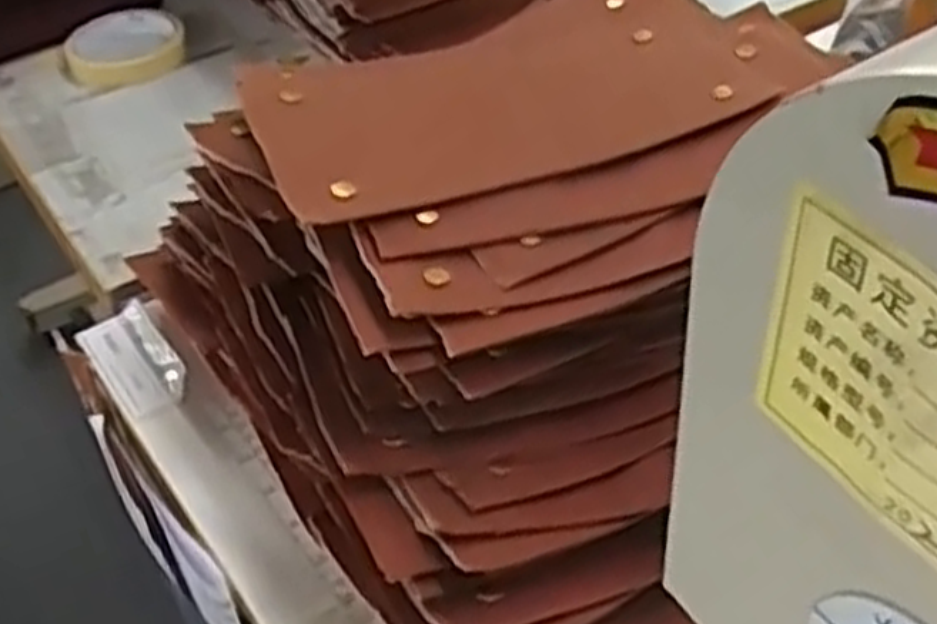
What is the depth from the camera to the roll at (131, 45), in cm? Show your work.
Edge pixels: (65, 65), (184, 31)
Physical size across the view ≈ 9.9 cm
Apparent size = √((184 - 65)² + (65 - 31)²) = 124 px
Focal length ≈ 1120 px
Depth = focal length × physical size / apparent size = 1120 × 9.9 / 124 = 89.4 cm
